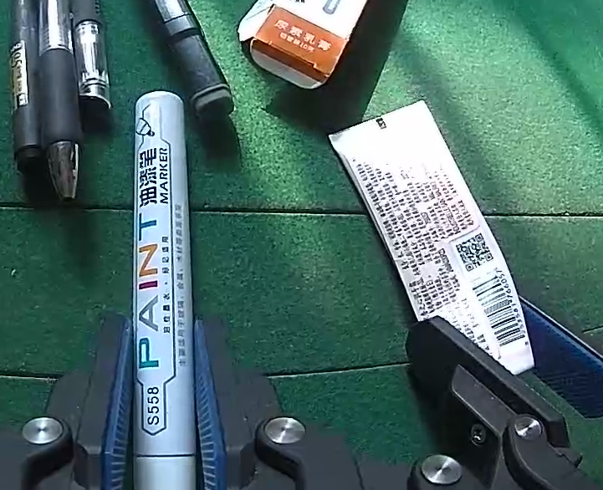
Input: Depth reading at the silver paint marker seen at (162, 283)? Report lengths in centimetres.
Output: 12.1 centimeters
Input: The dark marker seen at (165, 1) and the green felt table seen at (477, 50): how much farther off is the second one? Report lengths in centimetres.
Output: 7.0 centimeters
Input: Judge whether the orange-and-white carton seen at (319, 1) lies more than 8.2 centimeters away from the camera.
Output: yes
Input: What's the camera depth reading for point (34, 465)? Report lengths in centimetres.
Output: 6.6 centimeters
